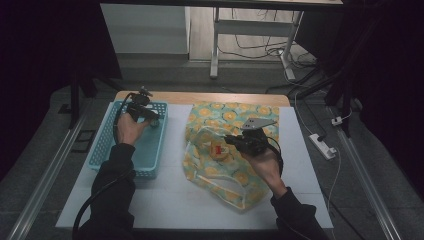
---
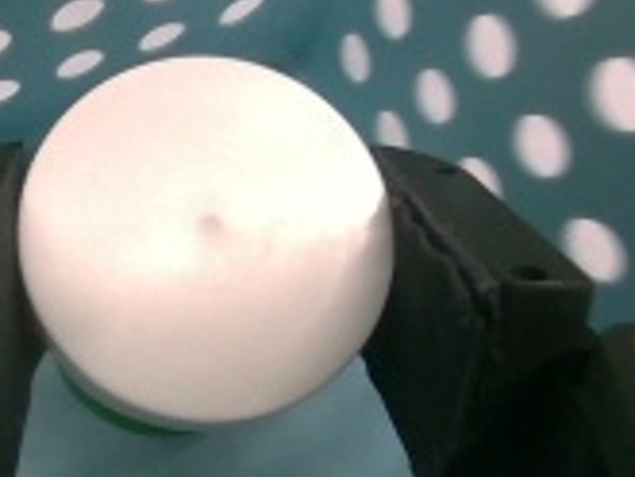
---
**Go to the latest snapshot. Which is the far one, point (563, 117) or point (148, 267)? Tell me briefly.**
Seen from the camera, of point (563, 117) and point (148, 267) the further one is point (563, 117).

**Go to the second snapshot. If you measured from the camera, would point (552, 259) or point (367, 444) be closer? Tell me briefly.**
Looking at point (552, 259) and point (367, 444), the camera sits closer to point (552, 259).

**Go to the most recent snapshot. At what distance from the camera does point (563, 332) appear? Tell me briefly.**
The distance from the camera to point (563, 332) is 8.4 cm.

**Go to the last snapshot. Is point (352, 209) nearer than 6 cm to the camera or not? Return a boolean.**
false

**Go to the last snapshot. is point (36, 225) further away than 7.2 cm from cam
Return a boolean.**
true

